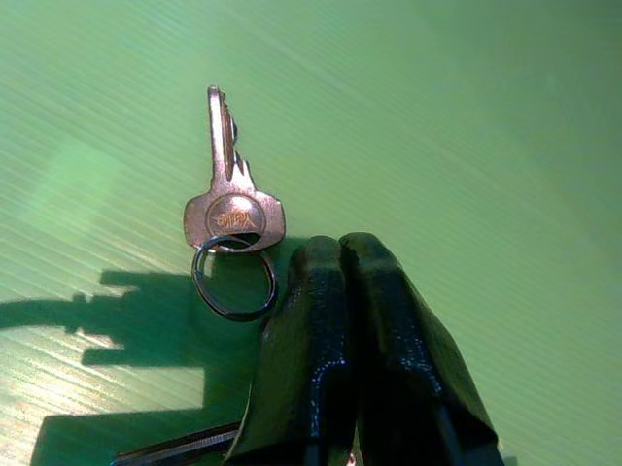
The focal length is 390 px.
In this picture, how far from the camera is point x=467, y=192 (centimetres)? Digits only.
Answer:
15.1
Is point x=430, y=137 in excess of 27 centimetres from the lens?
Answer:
no
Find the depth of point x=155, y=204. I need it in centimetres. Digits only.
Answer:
10.7
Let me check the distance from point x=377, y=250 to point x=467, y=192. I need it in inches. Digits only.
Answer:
3.2
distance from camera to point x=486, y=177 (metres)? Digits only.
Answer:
0.157
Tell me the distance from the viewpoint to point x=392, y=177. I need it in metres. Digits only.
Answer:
0.140
